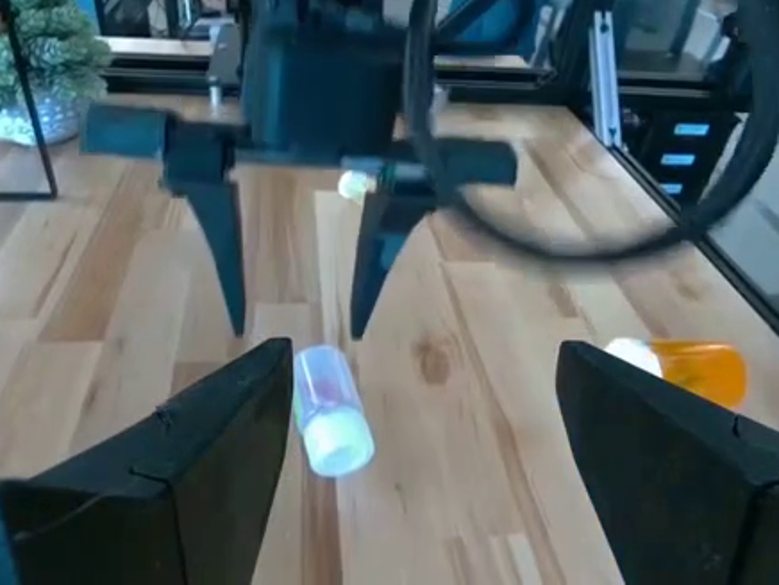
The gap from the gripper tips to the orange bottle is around 274 mm.
